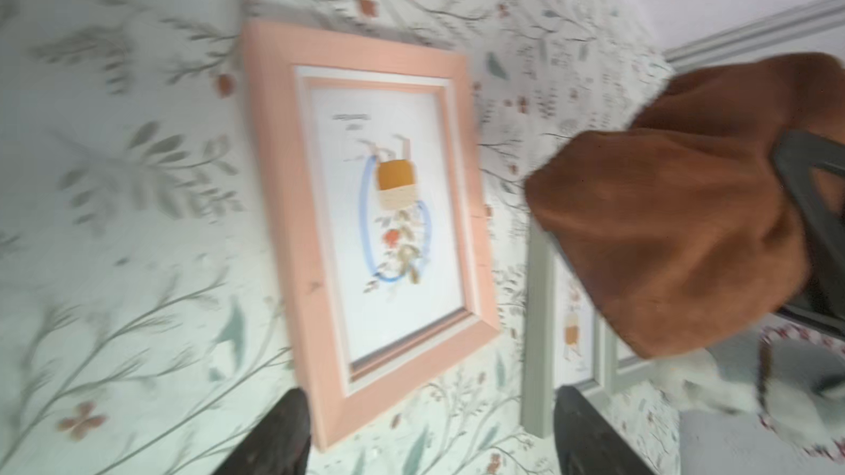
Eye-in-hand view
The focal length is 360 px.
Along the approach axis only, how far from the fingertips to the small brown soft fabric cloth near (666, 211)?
~63 mm.
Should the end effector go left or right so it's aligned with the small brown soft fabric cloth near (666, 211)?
Right.
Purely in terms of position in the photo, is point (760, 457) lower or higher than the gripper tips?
Lower.
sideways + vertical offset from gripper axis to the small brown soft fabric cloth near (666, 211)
Right by 90 mm, up by 21 mm.
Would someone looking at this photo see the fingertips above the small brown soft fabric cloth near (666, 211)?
No.
